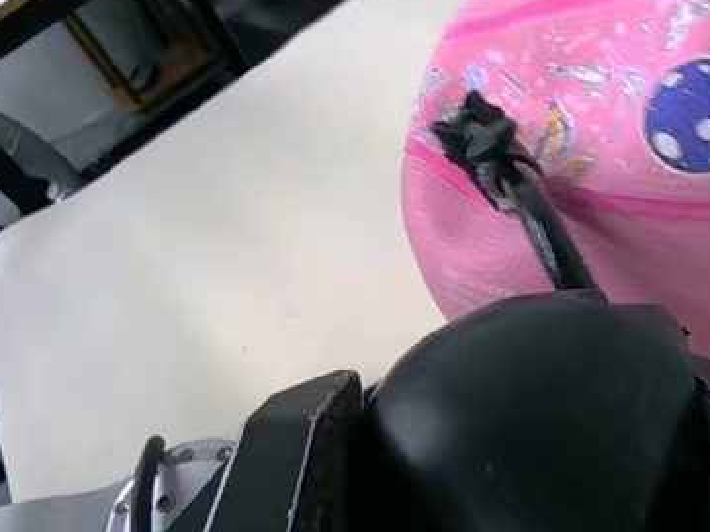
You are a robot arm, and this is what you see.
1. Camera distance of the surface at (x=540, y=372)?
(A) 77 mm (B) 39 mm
(A)
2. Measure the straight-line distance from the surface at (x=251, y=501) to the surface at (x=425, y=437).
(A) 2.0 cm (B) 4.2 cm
(A)
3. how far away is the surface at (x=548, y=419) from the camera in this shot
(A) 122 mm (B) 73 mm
(B)
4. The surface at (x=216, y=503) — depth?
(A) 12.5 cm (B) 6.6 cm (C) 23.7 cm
(B)
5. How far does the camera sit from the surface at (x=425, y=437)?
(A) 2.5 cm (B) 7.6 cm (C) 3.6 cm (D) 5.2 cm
(B)
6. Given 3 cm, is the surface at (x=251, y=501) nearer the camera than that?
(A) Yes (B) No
(B)
